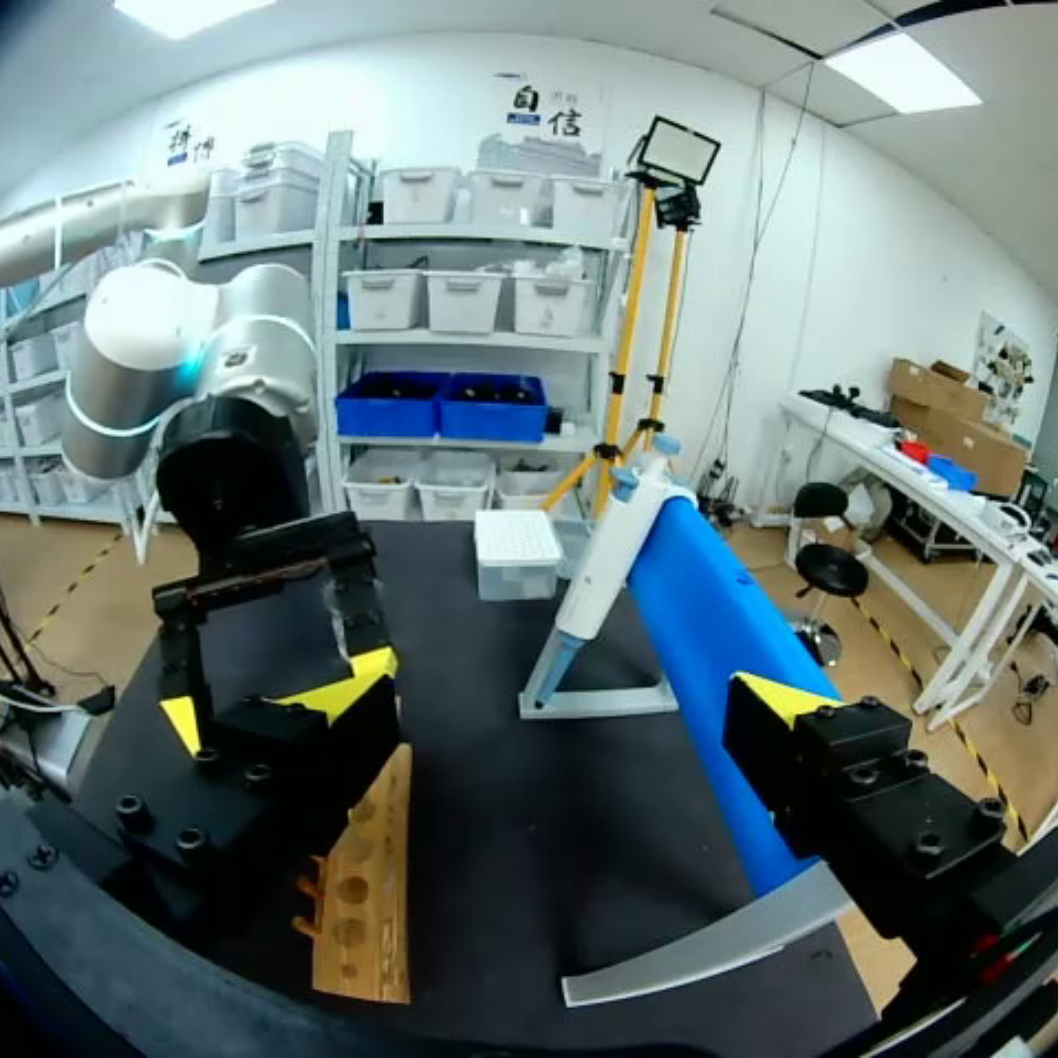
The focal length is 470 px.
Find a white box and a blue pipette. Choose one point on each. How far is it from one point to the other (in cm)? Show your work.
White box: at (514, 554), depth ~ 58.0 cm
Blue pipette: at (611, 552), depth ~ 28.6 cm
Gap across the image ~ 9.6 cm
Depth gap = 58.0 - 28.6 = 29.4 cm
Total distance = sqrt(gap across the image**2 + depth gap**2) = sqrt(9.6**2 + 29.4**2) = 30.9 cm
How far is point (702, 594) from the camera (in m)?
0.221
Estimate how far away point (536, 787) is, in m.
0.358
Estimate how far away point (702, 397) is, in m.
2.452
